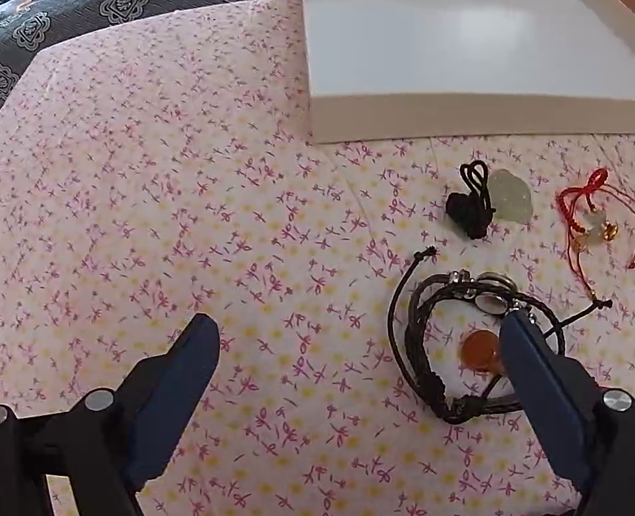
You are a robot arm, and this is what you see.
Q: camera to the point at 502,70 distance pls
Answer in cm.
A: 25.0 cm
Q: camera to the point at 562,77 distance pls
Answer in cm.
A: 24.6 cm
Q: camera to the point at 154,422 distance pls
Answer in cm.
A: 7.8 cm
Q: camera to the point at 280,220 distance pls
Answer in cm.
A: 19.9 cm
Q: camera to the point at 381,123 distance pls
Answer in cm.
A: 20.8 cm
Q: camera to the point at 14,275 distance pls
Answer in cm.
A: 19.0 cm
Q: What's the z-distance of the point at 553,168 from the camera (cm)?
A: 20.6 cm
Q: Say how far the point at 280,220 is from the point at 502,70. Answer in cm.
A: 19.8 cm
